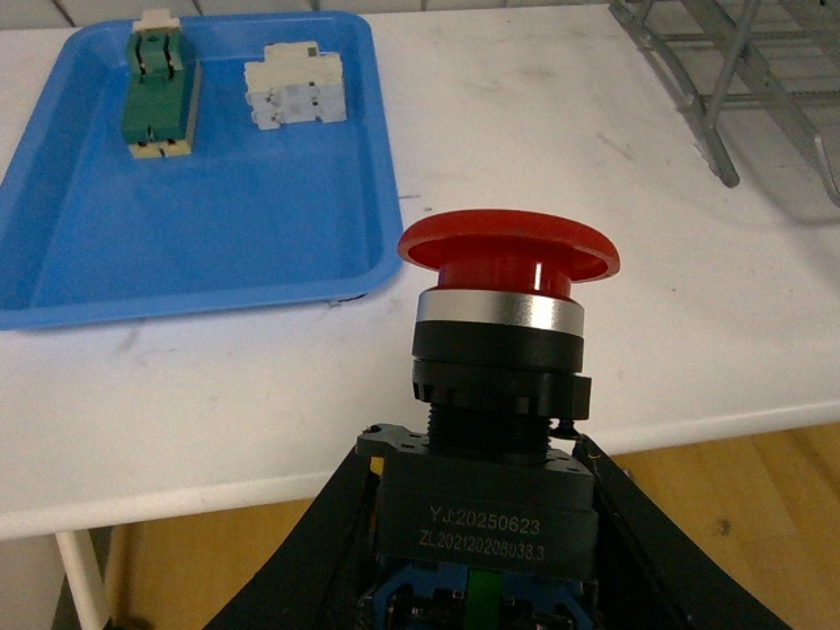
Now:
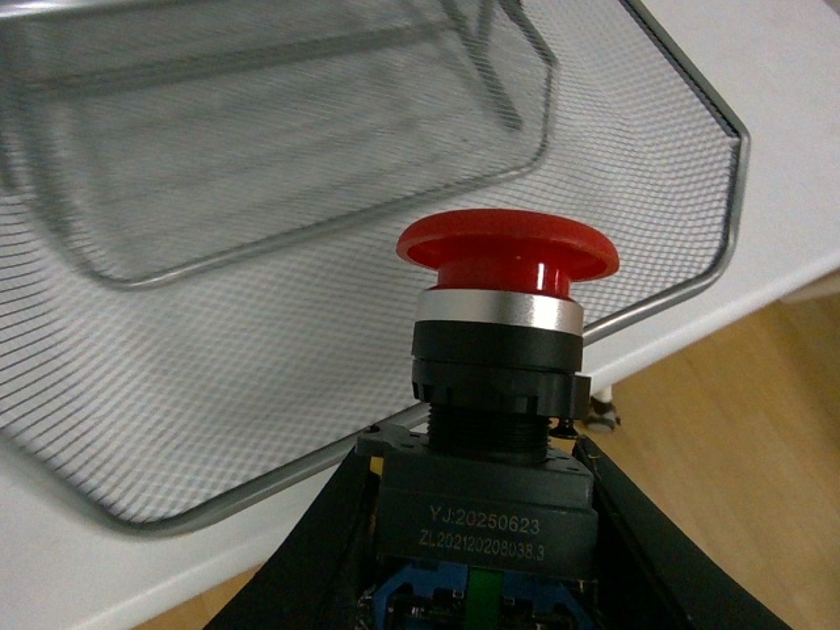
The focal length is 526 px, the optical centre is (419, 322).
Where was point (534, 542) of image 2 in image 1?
on the gripper
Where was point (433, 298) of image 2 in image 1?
moved
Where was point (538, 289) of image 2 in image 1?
moved
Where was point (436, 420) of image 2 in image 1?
on the gripper
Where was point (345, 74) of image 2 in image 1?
[683, 136]
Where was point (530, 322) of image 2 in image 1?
moved
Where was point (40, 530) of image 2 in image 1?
hidden
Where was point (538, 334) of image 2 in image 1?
moved
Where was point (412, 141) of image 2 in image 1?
[737, 189]
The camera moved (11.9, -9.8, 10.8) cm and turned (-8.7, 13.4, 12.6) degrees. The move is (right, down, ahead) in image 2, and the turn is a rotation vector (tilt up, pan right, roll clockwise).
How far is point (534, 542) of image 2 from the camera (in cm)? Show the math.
Same point in image 1: it moves with the camera, so can't triangulate
Estimated depth ≈ 7.4 cm
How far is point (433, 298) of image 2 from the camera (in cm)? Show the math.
Same point in image 1: it moved, so can't triangulate
Estimated depth ≈ 8.6 cm
